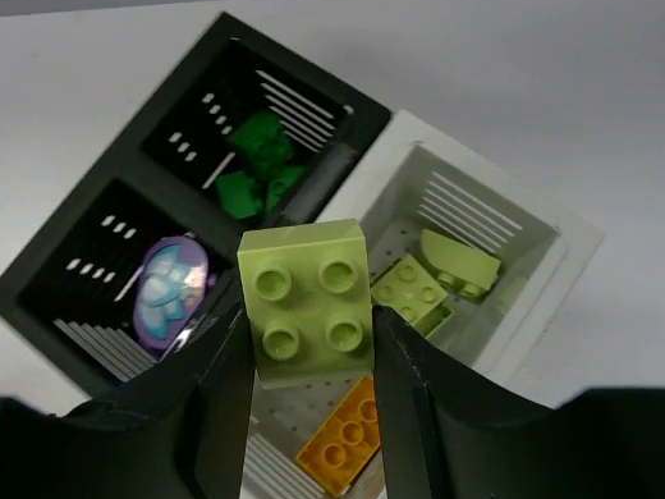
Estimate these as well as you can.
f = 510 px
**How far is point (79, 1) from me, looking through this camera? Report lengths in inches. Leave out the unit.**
17.0

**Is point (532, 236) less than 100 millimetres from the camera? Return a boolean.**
false

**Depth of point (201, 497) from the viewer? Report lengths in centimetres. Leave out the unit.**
7.9

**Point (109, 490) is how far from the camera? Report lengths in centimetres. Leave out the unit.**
5.3

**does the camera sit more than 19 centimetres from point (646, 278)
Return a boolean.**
true

